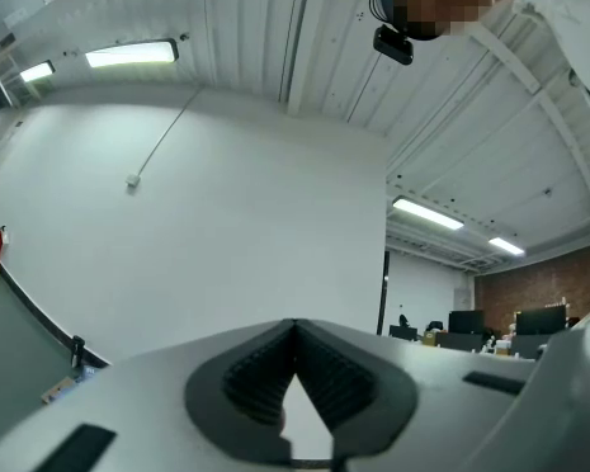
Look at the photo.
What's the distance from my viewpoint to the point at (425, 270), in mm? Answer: 4136 mm
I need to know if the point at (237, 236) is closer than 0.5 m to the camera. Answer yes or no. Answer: no
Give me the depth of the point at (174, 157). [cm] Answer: 124.2 cm
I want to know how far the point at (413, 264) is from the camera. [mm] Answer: 4130 mm
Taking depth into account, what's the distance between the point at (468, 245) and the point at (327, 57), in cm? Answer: 439.9 cm
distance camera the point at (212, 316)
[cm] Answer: 100.5 cm
